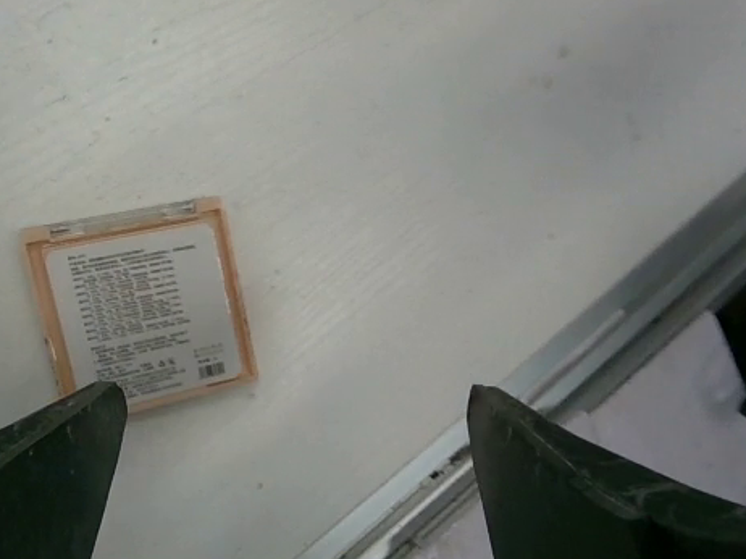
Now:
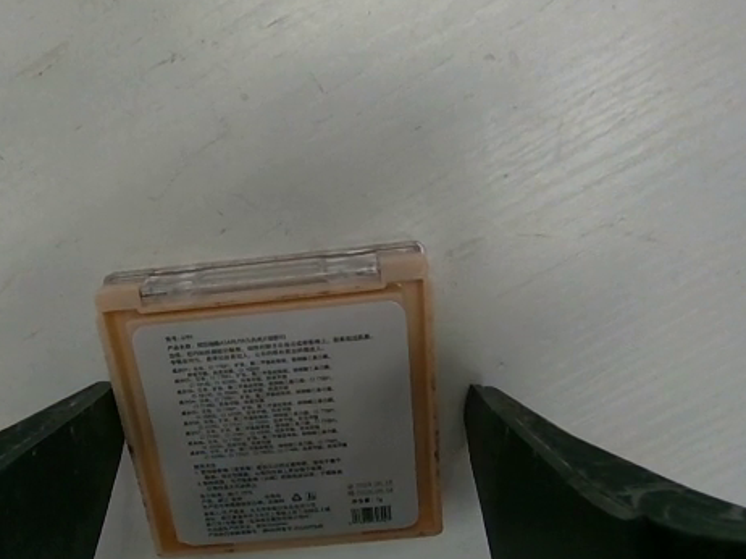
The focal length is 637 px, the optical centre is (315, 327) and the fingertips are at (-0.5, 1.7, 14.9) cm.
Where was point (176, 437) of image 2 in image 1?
[77, 328]
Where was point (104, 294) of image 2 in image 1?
[25, 232]
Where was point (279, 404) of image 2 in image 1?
[144, 296]
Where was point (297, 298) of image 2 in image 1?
[149, 225]
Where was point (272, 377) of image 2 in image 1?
[137, 278]
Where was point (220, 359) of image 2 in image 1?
[104, 269]
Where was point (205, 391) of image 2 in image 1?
[96, 292]
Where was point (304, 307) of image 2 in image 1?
[153, 231]
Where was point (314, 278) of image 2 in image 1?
[158, 213]
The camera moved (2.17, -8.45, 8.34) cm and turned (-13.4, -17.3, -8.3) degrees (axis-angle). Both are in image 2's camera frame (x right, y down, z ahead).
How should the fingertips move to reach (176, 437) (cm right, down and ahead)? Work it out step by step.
Same point in image 1: (77, 328)
Lens distortion: small
With the camera's turn undone = (77, 328) rotated by (13.4, 17.3, 8.3) degrees = (289, 160)
Disparity in y = 160 − 437 = -277 px
Pixels from centre = 160 − 327 = -167 px
Depth = (focal length × move down − pixels from centre × move ahead) ÷ disparity = (637 × (-8.45) − (-167) × 8.34) ÷ (-277) = (-5382.65 − (-1392.78)) ÷ (-277) = -3989.87 ÷ (-277) = 14.4 cm
Right of the camera = (x − centre x) × depth ÷ focal length = (176 − 315) × 14.4 ÷ 637 = -3.1 cm
Down from the camera = (y − centre y) × depth ÷ focal length = (437 − 327) × 14.4 ÷ 637 = 2.5 cm
Offset = (right, down, depth) − fingertips = (-3.1, 2.5, 14.4) − (-0.5, 1.7, 14.9) = (-2.6, 0.8, -0.5) cm
Would closing now pinch that exact spot? maybe
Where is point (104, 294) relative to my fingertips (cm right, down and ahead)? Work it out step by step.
Same point in image 1: (25, 232)
Lens distortion: small
With the camera's turn undone = (25, 232) rotated by (13.4, 17.3, 8.3) degrees = (250, 58)
Disparity in y = 58 − 294 = -236 px
Pixels from centre = 58 − 327 = -269 px
Depth = (focal length × move down − pixels from centre × move ahead) ÷ disparity = (637 × (-8.45) − (-269) × 8.34) ÷ (-236) = (-5382.65 − (-2243.46)) ÷ (-236) = -3139.19 ÷ (-236) = 13.3 cm
Right of the camera = (x − centre x) × depth ÷ focal length = (104 − 315) × 13.3 ÷ 637 = -4.4 cm
Down from the camera = (y − centre y) × depth ÷ focal length = (294 − 327) × 13.3 ÷ 637 = -0.7 cm
Offset = (right, down, depth) − fingertips = (-4.4, -0.7, 13.3) − (-0.5, 1.7, 14.9) = (-3.9, -2.4, -1.6) cm
Would closing now pinch that exact spot? no
